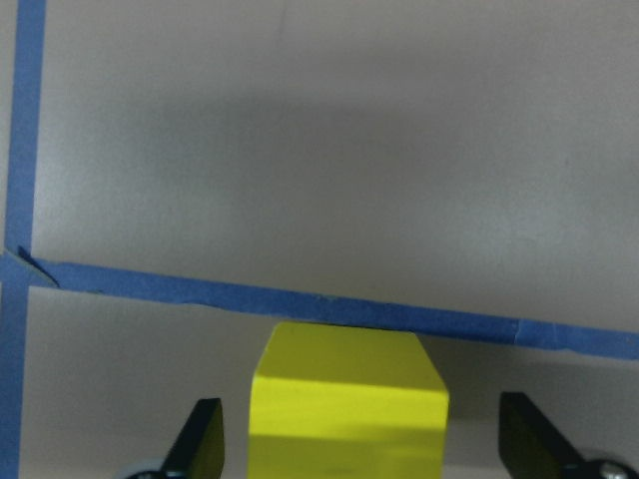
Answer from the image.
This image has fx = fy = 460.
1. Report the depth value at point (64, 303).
Roughly 17.3 cm.
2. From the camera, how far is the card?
The camera can't see the card from here.
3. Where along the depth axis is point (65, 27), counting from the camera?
Roughly 16.5 cm.
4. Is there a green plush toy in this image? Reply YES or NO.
NO.
